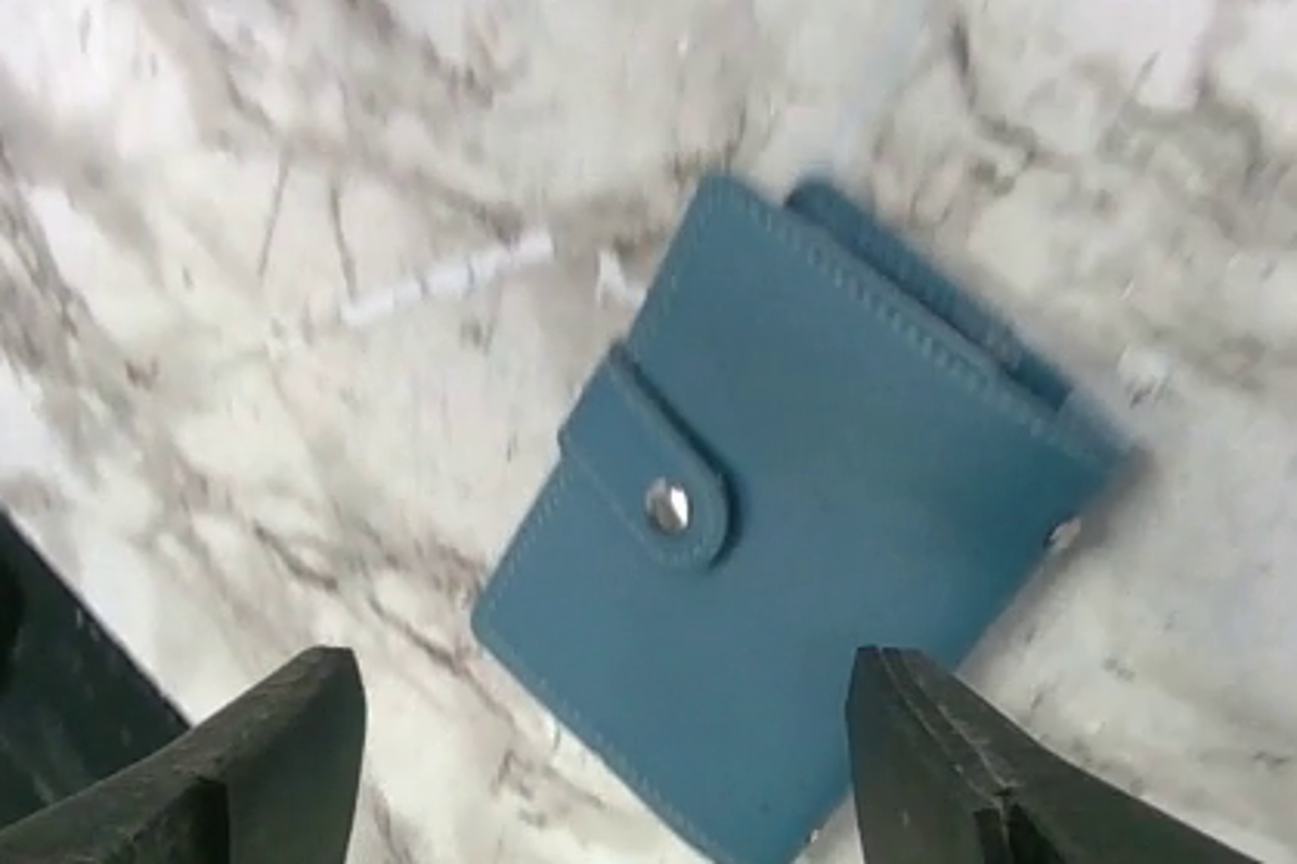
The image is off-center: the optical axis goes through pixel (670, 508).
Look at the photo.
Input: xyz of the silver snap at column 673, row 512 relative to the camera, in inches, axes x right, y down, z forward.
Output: [0.0, 0.0, 9.0]
